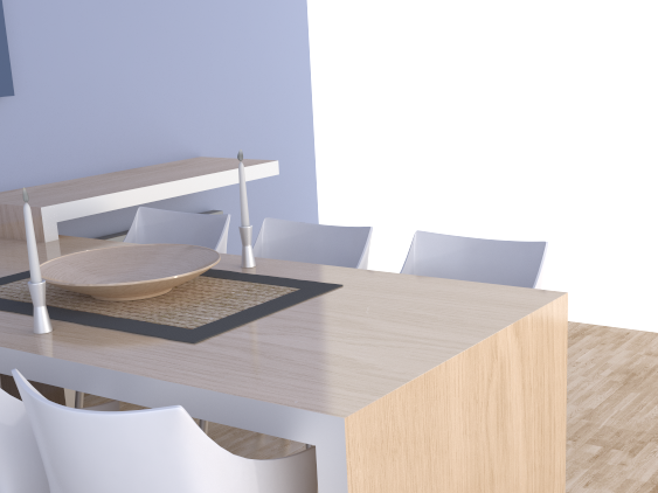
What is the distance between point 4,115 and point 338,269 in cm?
169

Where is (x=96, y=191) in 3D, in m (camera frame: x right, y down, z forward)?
(-0.87, -0.20, 3.94)

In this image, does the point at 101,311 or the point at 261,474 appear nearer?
the point at 261,474

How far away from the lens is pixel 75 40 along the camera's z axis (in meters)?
4.27

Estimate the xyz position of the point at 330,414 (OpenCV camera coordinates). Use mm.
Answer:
(2, 305, 1871)

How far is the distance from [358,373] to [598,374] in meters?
2.31

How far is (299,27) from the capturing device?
5427mm

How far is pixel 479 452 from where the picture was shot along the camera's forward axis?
2302mm

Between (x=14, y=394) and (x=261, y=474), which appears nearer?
(x=261, y=474)

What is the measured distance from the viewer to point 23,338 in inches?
97.1

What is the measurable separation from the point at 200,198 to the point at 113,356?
8.79ft

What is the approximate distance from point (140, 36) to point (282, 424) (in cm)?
297

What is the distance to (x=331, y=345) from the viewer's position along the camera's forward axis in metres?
2.29

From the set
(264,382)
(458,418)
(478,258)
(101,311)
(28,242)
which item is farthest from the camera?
(478,258)

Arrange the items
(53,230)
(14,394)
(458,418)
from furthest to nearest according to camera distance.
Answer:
(14,394)
(53,230)
(458,418)

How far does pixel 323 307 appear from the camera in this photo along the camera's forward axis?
260cm

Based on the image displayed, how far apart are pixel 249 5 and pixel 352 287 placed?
2668 mm

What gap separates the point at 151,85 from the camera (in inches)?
182

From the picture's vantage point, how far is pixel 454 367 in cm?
217

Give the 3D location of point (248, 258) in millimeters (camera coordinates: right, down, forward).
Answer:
(-238, 38, 3091)

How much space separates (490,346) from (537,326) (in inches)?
9.7

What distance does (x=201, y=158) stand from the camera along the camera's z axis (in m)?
4.84

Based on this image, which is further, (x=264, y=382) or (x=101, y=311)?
(x=101, y=311)
